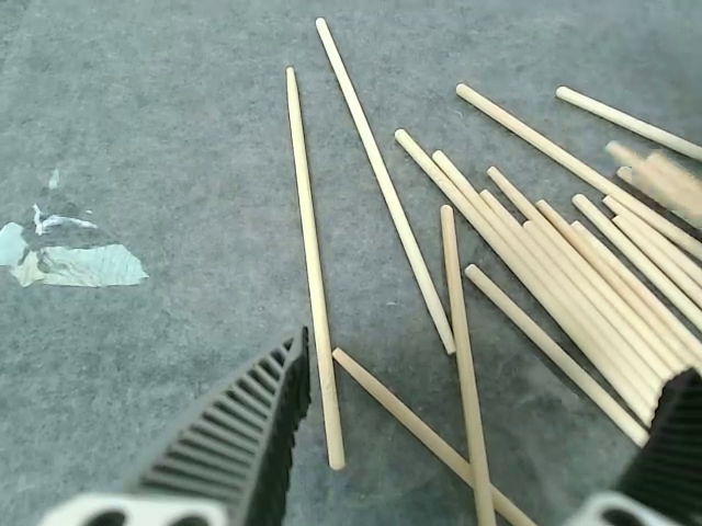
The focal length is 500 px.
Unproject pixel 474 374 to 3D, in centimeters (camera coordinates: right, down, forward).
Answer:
(4.3, 3.7, 16.2)

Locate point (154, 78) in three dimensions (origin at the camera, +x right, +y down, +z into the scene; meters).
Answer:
(-0.075, -0.072, 0.200)

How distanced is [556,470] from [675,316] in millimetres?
70

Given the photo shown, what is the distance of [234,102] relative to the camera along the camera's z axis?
0.648 feet

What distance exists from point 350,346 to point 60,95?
149mm

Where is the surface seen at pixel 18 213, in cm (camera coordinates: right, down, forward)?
(-11.5, -1.6, 17.8)

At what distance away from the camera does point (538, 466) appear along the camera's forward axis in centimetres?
15.6

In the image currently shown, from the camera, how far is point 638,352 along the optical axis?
0.544ft

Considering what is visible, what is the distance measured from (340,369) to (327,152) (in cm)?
8.3

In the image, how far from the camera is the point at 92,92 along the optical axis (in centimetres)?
19.6

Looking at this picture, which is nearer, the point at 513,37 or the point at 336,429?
the point at 336,429

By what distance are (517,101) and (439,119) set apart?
0.110 feet

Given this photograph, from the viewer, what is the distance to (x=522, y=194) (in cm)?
18.9

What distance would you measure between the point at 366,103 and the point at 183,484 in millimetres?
160

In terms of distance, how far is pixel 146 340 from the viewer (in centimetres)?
16.5

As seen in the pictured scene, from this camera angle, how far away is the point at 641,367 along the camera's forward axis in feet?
0.539

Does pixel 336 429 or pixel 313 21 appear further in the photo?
pixel 313 21

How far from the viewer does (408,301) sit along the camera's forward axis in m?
0.173

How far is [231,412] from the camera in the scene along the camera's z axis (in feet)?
0.304

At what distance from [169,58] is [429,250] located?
130mm
